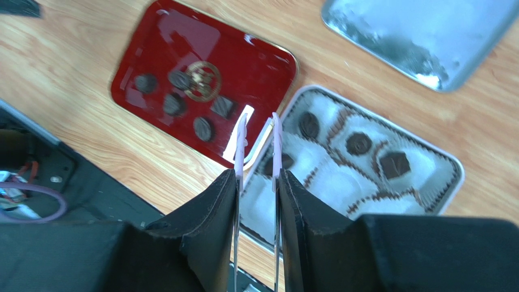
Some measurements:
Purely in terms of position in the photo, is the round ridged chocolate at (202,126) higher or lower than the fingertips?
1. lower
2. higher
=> 2.
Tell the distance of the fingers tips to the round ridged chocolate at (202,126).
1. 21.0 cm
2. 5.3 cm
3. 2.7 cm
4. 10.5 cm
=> 1.
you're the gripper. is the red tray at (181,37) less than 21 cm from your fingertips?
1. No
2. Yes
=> 1.
